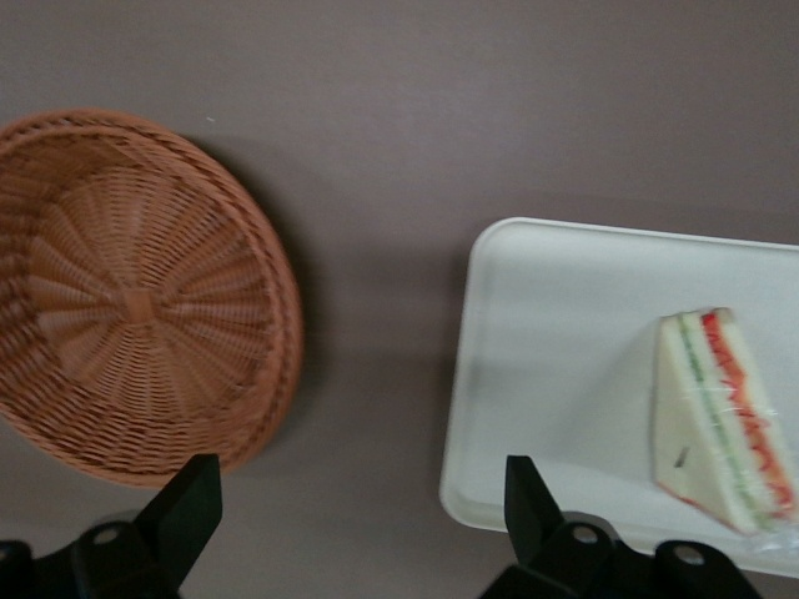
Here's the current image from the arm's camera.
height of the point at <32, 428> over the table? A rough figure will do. Its height is 5 centimeters.
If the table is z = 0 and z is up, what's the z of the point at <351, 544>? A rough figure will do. Its height is 0 centimeters.
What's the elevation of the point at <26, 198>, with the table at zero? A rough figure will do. Its height is 3 centimeters.
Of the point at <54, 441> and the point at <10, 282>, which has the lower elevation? It's the point at <10, 282>.
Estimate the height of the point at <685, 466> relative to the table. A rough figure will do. It's 5 centimeters up.
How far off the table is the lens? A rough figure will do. The camera is at 37 centimeters.
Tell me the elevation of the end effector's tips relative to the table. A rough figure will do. The tips are 23 centimeters up.
